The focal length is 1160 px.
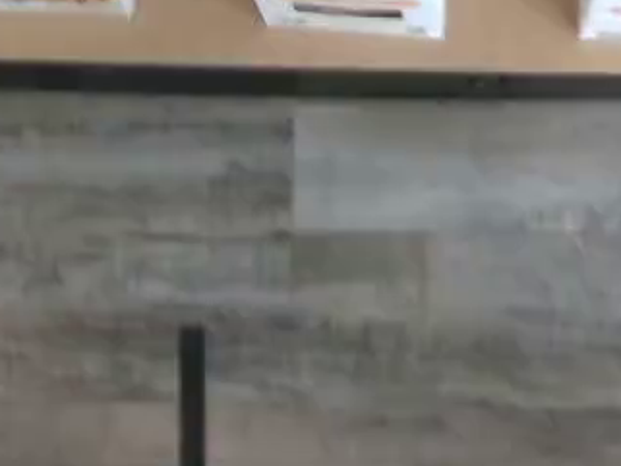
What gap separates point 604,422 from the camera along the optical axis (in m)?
0.79

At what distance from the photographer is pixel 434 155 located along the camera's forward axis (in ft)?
2.77

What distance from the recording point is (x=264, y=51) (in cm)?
79.5

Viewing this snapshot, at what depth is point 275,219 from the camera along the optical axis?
2.785 feet

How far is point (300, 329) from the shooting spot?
832 millimetres

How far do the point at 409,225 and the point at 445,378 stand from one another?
113 mm

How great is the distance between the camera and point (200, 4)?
0.81 metres

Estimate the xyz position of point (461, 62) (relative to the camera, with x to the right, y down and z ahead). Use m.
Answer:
(0.100, -0.112, 0.778)

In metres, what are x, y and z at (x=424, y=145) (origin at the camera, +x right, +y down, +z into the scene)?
(0.083, -0.063, 0.845)

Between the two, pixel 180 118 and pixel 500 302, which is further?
pixel 180 118

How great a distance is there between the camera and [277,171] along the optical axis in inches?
33.69

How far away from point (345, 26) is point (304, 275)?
0.18m

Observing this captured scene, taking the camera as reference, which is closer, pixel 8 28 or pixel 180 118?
pixel 8 28

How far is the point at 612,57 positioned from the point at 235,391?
1.133 ft

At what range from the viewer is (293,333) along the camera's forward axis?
0.83 meters

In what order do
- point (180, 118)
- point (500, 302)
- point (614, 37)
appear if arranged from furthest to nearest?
point (180, 118)
point (500, 302)
point (614, 37)

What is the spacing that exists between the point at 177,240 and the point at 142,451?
154 millimetres

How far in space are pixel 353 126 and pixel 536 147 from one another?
13.3cm

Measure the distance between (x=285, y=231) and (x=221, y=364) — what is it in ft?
0.35

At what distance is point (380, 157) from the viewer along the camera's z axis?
848 mm

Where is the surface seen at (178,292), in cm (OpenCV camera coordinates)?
(-9.5, 4.4, 84.8)

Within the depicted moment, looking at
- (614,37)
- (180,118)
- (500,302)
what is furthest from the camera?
(180,118)

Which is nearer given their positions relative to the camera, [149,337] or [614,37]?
[614,37]
